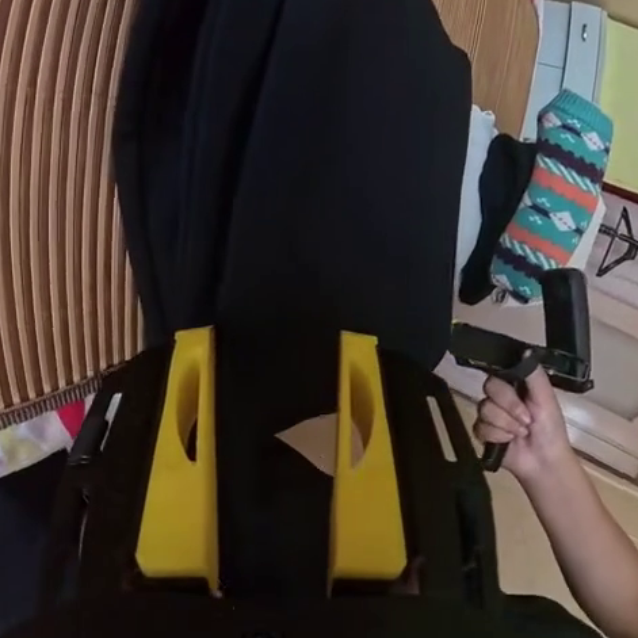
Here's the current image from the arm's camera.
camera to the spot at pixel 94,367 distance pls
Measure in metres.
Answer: 0.199 m
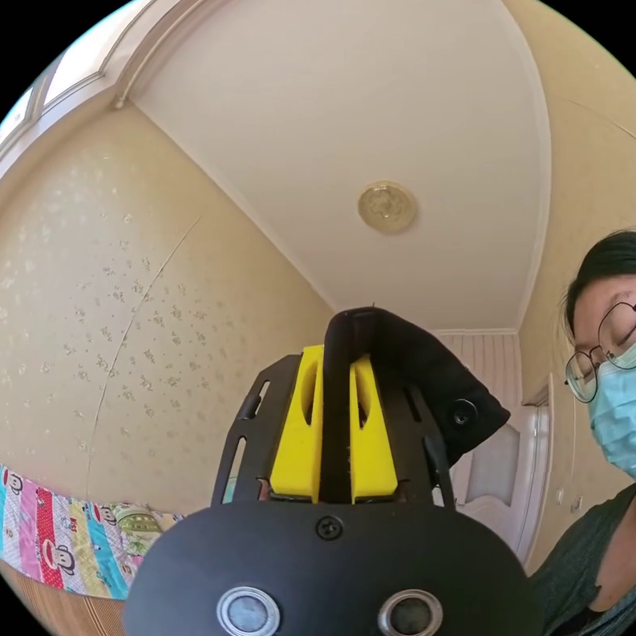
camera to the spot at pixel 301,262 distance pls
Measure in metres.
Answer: 2.241 m
